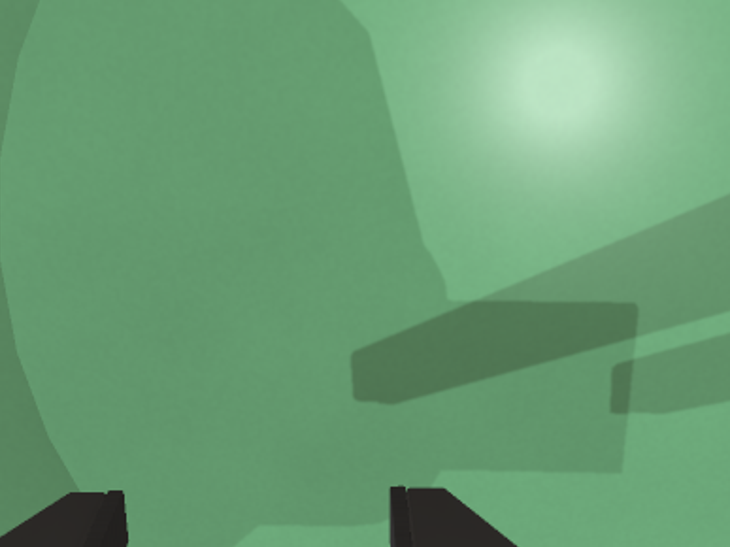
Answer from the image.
Prompt: Depth estimate for the plate at [363, 280], please. (Unit: cm)
Response: That's 11 centimeters.

Prompt: How far from the camera would you say pixel [0, 348] is? (Unit: cm)
Response: Its depth is about 11 centimeters.

Prompt: Is it more than 5 centimeters from the camera to pixel [104, 451]? Write 1 for yes and 0 for no.
Response: 1

Prompt: I'd like to know the distance between the plate at [363, 280] and pixel [244, 406]. (Unit: cm)
Response: Close to 2 centimeters.

Prompt: Measure the straight-line distance from pixel [0, 348] to pixel [570, 2]. (Unit: cm)
Response: Estimated: 7 centimeters.

Prompt: How far is pixel [640, 217] from where the picture was taken? (Unit: cm)
Response: Close to 10 centimeters.

